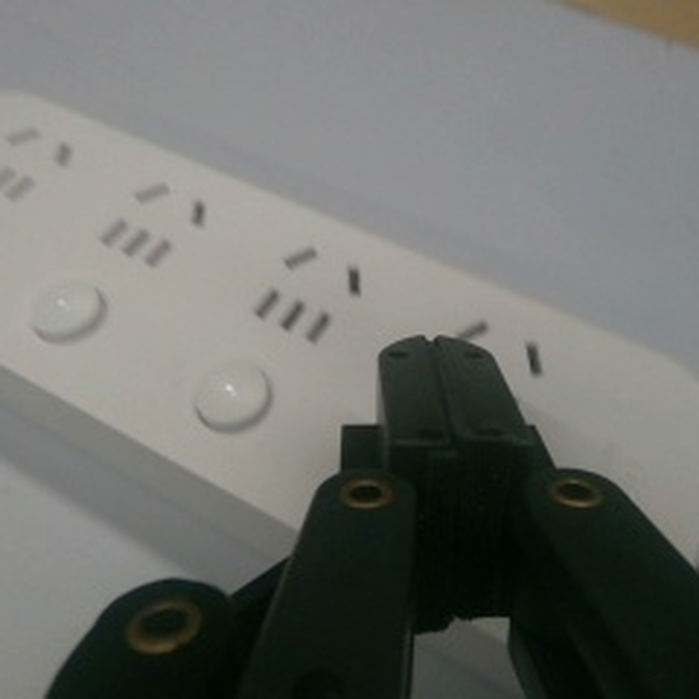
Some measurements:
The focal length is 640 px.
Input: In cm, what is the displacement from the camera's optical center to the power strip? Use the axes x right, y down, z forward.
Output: [-4.1, -0.9, 13.4]
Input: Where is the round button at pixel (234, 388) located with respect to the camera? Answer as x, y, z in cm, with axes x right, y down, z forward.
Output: [-2.4, 0.8, 12.3]
